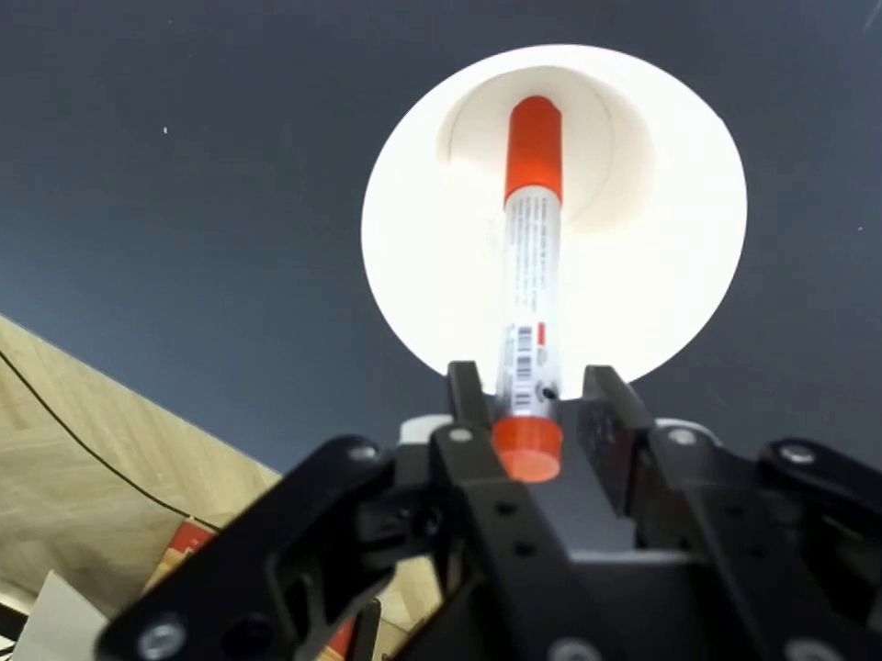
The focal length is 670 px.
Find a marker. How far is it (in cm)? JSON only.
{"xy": [535, 240], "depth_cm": 19.2}
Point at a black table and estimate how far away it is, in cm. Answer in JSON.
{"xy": [97, 184], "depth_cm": 28.6}
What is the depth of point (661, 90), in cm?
14.6
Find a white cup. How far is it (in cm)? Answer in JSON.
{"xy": [668, 229], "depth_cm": 18.1}
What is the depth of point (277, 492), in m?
0.11
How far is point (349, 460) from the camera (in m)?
0.12
